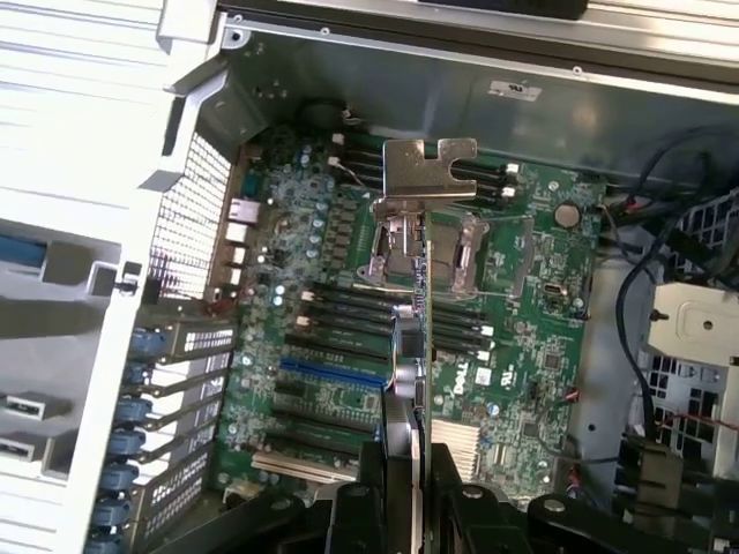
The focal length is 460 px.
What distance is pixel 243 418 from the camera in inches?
15.14

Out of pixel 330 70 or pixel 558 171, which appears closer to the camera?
pixel 330 70

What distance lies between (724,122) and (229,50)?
285 mm

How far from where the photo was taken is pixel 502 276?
375 millimetres

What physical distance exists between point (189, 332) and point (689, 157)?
36.0 centimetres

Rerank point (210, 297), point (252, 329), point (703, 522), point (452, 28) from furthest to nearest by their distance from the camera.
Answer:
point (252, 329) → point (210, 297) → point (703, 522) → point (452, 28)

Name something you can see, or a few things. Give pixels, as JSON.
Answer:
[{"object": "gpu", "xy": [418, 346]}]

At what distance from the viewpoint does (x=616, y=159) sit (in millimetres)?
345

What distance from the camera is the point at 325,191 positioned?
39.3cm

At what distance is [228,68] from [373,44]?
8.8 cm

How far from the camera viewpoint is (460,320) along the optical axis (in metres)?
0.37

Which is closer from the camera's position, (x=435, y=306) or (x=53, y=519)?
(x=435, y=306)

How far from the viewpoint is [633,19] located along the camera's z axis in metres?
0.41

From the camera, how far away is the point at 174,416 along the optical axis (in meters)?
0.30

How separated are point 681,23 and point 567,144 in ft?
0.63

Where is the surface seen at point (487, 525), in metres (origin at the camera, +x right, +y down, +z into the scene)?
(0.022, 0.045, 0.084)

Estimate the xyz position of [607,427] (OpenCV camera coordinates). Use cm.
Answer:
(19.6, 11.9, 36.8)

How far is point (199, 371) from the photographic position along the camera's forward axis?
32.6 centimetres
